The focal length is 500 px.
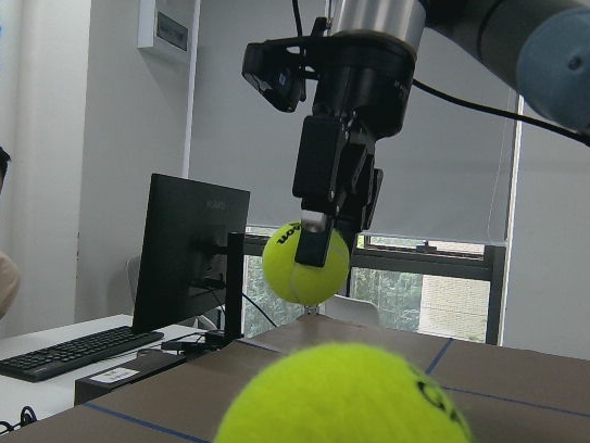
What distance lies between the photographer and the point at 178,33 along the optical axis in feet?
8.803

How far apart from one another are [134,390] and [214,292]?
20.21 inches

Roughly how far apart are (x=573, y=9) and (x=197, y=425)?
24.30 inches

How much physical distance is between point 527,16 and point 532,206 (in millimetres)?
2077

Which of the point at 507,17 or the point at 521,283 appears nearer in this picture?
the point at 507,17

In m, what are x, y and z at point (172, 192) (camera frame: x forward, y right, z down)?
(1.028, -0.248, -0.058)

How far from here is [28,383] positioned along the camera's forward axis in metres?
1.043

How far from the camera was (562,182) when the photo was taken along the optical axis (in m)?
2.188

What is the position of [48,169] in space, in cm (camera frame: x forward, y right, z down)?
(227.0, -109.2, -22.8)

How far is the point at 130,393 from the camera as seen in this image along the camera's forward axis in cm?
75.9

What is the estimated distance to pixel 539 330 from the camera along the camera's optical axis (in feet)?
7.226

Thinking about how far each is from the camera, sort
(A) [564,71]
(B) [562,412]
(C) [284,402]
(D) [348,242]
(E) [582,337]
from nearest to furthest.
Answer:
(C) [284,402], (A) [564,71], (D) [348,242], (B) [562,412], (E) [582,337]

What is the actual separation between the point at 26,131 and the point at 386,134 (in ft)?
7.594

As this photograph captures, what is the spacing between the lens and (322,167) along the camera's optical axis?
1.111ft

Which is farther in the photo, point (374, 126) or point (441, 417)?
point (374, 126)

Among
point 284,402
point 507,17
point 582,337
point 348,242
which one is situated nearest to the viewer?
point 284,402

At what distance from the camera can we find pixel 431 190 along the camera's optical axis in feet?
8.001

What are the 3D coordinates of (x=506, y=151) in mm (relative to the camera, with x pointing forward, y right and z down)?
(2310, 975, -323)

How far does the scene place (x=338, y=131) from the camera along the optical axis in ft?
1.117

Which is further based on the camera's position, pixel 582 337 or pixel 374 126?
pixel 582 337

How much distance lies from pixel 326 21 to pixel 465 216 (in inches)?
83.02

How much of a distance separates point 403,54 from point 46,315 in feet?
7.575

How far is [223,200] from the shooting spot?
4.205ft
